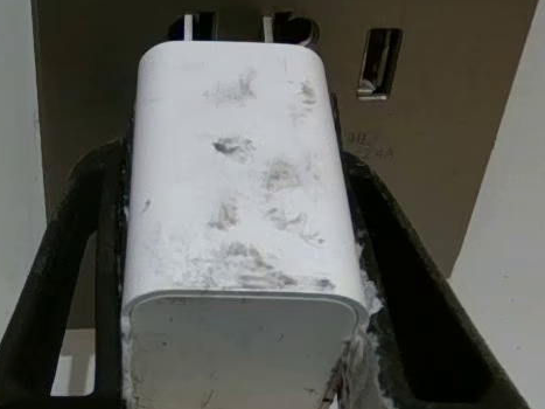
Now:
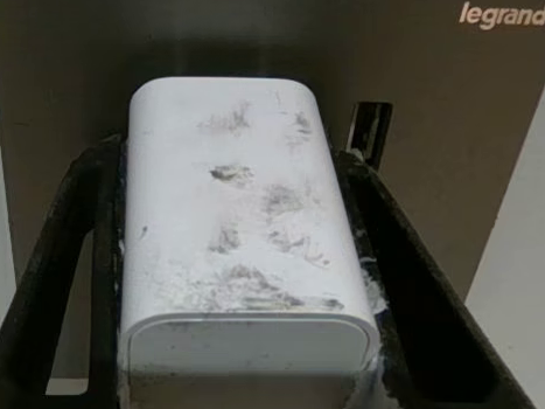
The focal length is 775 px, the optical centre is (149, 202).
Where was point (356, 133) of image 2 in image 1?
[367, 63]
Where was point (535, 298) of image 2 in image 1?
[528, 224]
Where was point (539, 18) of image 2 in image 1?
out of view
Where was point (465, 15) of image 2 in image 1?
out of view
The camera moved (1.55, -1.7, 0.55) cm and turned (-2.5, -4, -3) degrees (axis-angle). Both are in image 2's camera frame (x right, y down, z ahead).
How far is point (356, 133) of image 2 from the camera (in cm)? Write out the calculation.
In image 1: (367, 63)
Lens distortion: small
Without the rotation = (367, 63) rotated by (2.5, 4, 3) degrees = (437, 38)
Shift in y = 38 - 133 = -95 px
Pixels from centre = 38 - 202 = -164 px
Depth = (focal length * move down - pixels from centre * move ahead) / shift = (775 * (-1.7) - (-164) * 0.55) / (-95) = (-1317.5 - (-90.2)) / (-95) = -1227.3 / (-95) = 12.9 cm
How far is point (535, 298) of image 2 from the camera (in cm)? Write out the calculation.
In image 1: (528, 224)
Lens distortion: small
Without the rotation = (528, 224) rotated by (2.5, 4, 3) degrees = (596, 212)
Shift in y = 212 - 298 = -86 px
Pixels from centre = 212 - 202 = 10 px
Depth = (focal length * move down - pixels from centre * move ahead) / shift = (775 * (-1.7) - 10 * 0.55) / (-86) = (-1317.5 - 5.5) / (-86) = -1323 / (-86) = 15.4 cm
